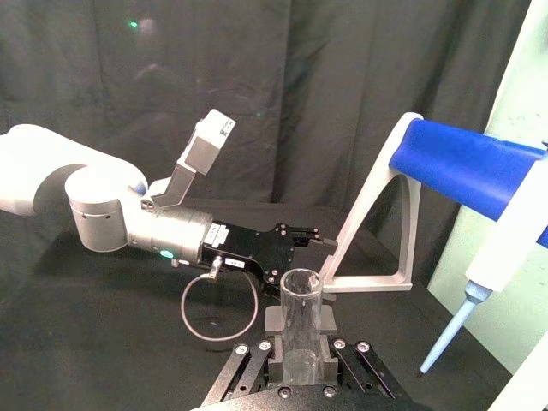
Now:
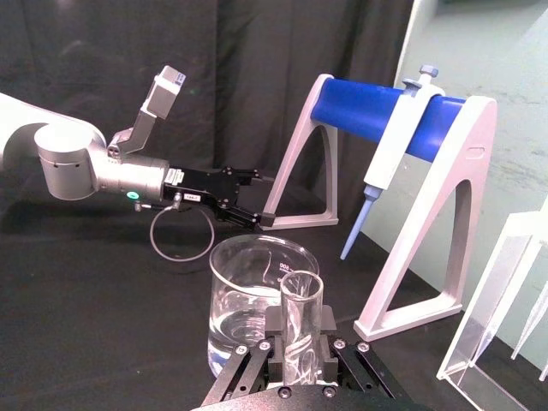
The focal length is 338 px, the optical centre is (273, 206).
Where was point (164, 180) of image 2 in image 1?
[204, 239]
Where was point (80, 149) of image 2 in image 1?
[111, 200]
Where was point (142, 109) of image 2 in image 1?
[179, 161]
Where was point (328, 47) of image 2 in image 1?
[411, 74]
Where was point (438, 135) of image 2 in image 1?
out of view
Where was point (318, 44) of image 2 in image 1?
[399, 71]
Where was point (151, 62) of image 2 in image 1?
[215, 88]
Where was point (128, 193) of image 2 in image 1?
[162, 252]
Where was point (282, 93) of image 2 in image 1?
[353, 125]
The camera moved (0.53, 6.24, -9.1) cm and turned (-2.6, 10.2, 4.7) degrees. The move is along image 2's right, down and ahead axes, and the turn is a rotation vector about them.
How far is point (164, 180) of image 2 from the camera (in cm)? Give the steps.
Match in image 1: (204, 239)
Lens distortion: small
Without the rotation = (204, 239) rotated by (2.6, -10.2, -4.7) degrees = (141, 233)
Parallax in y = 233 - 180 = 53 px
Pixels from centre = 233 - 206 = 27 px
Depth = (focal length * move down - pixels from centre * move ahead) / parallax = (338 * 6.24 - 27 * (-9.1)) / 53 = (2109.12 - (-245.7)) / 53 = 2354.82 / 53 = 44.4 cm
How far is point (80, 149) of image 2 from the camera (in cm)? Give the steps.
Match in image 1: (111, 200)
Lens distortion: small
Without the rotation = (111, 200) rotated by (2.6, -10.2, -4.7) degrees = (28, 201)
Parallax in x = 28 - 80 = -52 px
Pixels from centre = 28 - 273 = -245 px
Depth = (focal length * move right - pixels from centre * move ahead) / parallax = (338 * 0.53 - (-245) * (-9.1)) / (-52) = (179.14 - 2229.5) / (-52) = -2050.36 / (-52) = 39.4 cm
